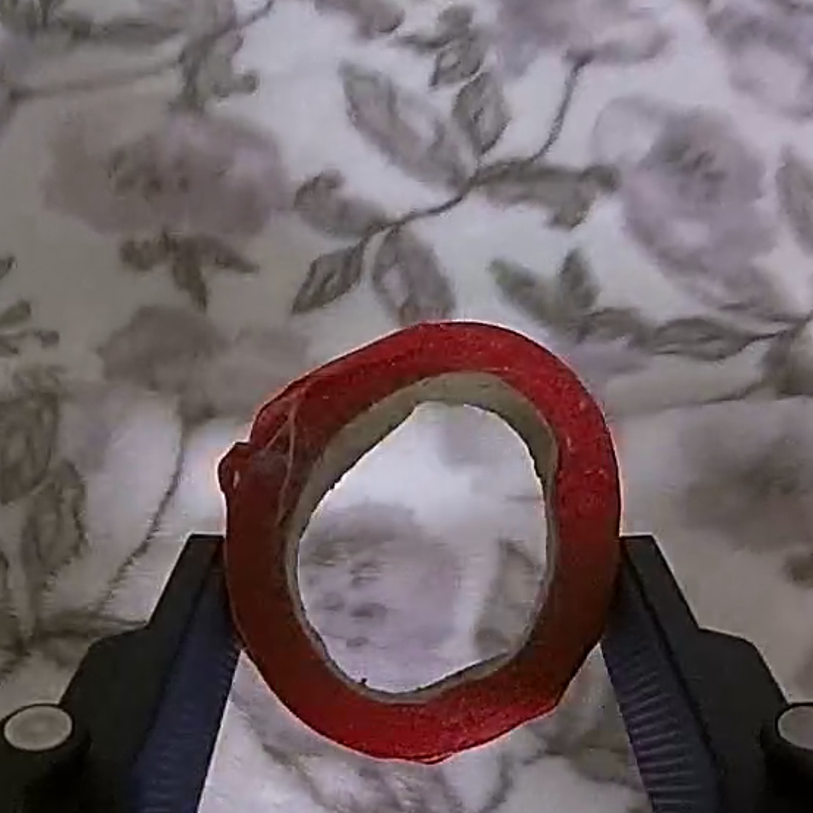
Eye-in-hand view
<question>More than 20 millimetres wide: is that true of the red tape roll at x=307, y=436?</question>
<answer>yep</answer>
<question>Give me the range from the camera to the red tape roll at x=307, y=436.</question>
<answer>115 millimetres</answer>
